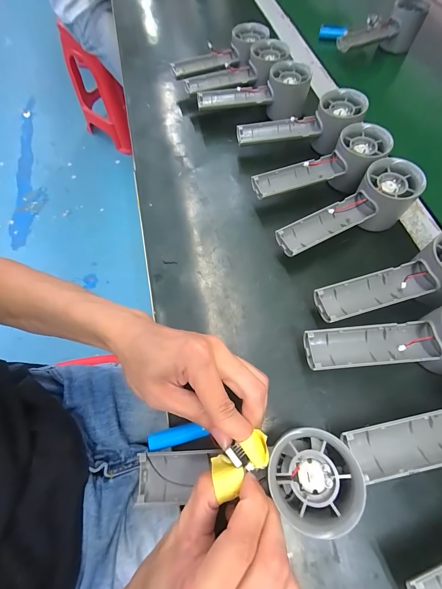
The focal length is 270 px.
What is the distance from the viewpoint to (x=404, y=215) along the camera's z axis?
12.67 inches

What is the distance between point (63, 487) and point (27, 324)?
0.597ft

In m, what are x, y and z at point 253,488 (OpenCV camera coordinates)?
(0.019, 0.118, 0.163)

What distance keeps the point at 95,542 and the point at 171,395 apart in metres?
0.24

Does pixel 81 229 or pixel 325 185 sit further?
pixel 81 229

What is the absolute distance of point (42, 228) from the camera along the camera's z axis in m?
1.23

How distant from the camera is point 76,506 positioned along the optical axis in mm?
294

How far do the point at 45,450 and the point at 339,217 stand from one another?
1.365 feet

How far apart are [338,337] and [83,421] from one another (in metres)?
0.34

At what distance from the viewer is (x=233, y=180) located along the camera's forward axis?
1.177ft

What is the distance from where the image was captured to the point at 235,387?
18.9cm

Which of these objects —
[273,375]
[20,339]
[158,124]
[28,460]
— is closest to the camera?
[273,375]

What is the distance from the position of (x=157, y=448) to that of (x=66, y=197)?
53.40 inches

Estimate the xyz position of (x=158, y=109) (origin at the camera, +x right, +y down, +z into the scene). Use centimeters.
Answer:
(-9.6, -28.5, 41.3)

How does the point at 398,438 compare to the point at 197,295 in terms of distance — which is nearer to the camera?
the point at 398,438

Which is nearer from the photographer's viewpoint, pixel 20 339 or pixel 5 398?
pixel 5 398

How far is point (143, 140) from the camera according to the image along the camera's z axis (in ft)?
1.31

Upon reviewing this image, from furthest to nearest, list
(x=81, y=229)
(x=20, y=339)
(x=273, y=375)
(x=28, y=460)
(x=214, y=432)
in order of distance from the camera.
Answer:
(x=81, y=229) → (x=20, y=339) → (x=28, y=460) → (x=273, y=375) → (x=214, y=432)

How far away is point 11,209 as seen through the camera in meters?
1.25

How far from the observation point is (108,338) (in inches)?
8.97

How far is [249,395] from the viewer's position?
0.18 m

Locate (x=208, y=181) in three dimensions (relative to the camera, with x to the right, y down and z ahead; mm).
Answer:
(-17, -151, 358)

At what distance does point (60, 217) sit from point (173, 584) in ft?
4.60
